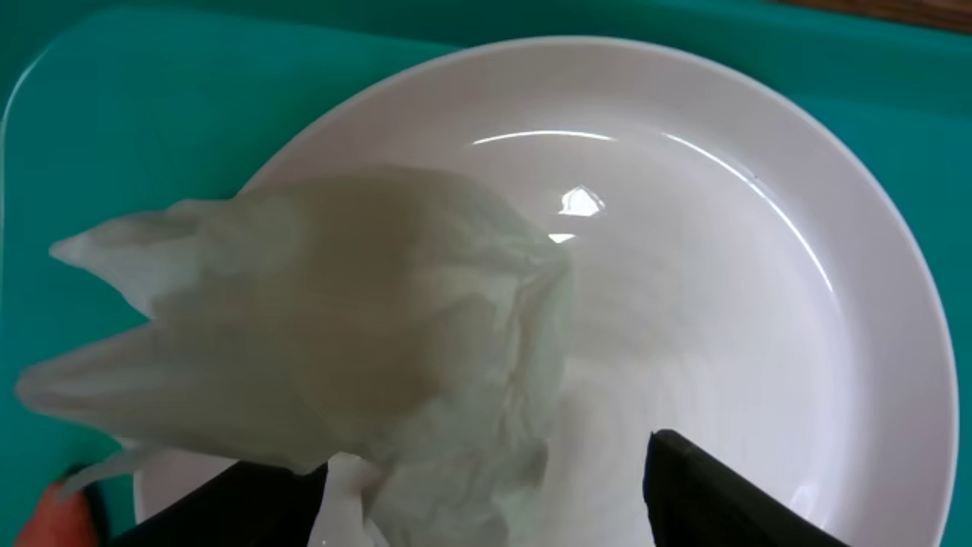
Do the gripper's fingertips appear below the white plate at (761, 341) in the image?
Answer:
Yep
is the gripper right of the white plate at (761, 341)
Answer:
Nope
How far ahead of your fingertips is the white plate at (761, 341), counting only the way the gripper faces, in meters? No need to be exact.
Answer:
0.04
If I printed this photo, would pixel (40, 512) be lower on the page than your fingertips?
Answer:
Yep
